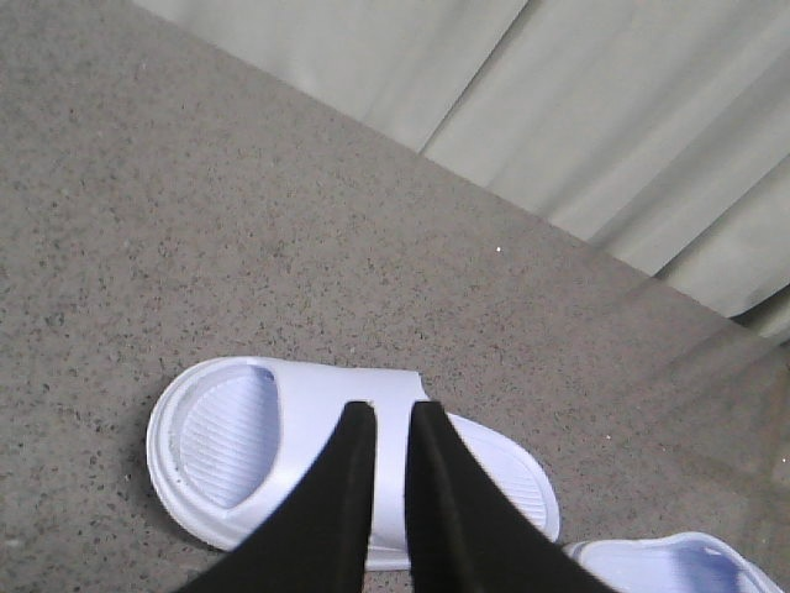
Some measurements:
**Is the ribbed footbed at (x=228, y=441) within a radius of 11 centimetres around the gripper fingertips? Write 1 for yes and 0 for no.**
0

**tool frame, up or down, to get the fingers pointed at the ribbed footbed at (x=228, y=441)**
down

